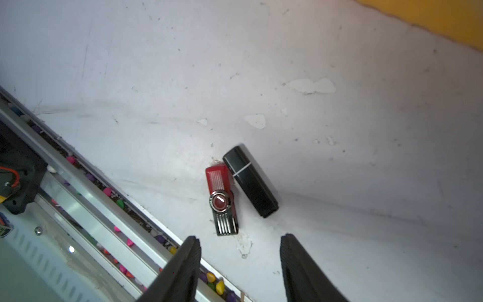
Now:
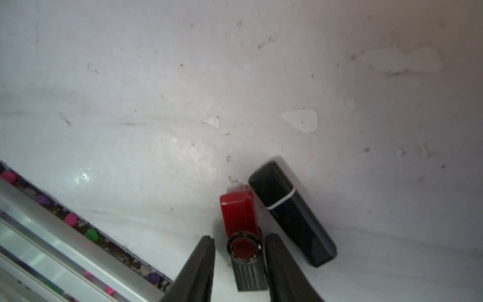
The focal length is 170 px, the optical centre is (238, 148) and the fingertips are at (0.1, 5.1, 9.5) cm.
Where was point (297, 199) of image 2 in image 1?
[251, 169]
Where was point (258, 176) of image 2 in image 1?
[227, 154]
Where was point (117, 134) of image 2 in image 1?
[145, 129]
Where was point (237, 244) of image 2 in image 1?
[215, 199]
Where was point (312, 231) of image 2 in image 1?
[261, 191]
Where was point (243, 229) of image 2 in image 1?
[218, 190]
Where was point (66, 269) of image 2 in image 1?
[101, 224]
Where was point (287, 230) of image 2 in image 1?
[246, 190]
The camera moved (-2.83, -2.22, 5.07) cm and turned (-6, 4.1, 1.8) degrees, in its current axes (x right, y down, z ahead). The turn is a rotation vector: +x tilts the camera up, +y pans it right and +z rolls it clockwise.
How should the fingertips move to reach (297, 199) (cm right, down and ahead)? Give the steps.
In image 1: (251, 169)
Lens distortion: small
With the camera's turn undone = (251, 169) rotated by (6, -4.1, -1.8) degrees = (239, 151)
Disparity in x = 239 - 297 = -58 px
Pixels from centre = 239 - 238 = 1 px
Depth = (focal length · move right - pixels from centre · move ahead) / disparity = (170 · (-2.83) - 1 · 5.07) / (-58) = (-481.1 - 5.07) / (-58) = -486.17 / (-58) = 8.4 cm
Right of the camera = (x - centre x) · depth / focal length = (297 - 238) · 8.4 / 170 = 2.9 cm
Down from the camera = (y - centre y) · depth / focal length = (199 - 148) · 8.4 / 170 = 2.5 cm
From the fingertips = (right, down, depth) - fingertips = (2.9, 2.5, 8.4) - (0.1, 5.1, 9.5) = (2.8, -2.6, -1.1) cm
Between the fingers? no
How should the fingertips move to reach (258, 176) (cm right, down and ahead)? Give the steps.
In image 1: (227, 154)
Lens distortion: small
With the camera's turn undone = (227, 154) rotated by (6, -4.1, -1.8) degrees = (215, 137)
Disparity in x = 215 - 258 = -43 px
Pixels from centre = 215 - 238 = -23 px
Depth = (focal length · move right - pixels from centre · move ahead) / disparity = (170 · (-2.83) - (-23) · 5.07) / (-43) = (-481.1 - (-116.61)) / (-43) = -364.49 / (-43) = 8.5 cm
Right of the camera = (x - centre x) · depth / focal length = (258 - 238) · 8.5 / 170 = 1.0 cm
Down from the camera = (y - centre y) · depth / focal length = (176 - 148) · 8.5 / 170 = 1.4 cm
From the fingertips = (right, down, depth) - fingertips = (1.0, 1.4, 8.5) - (0.1, 5.1, 9.5) = (0.9, -3.7, -1.0) cm
Between the fingers? no
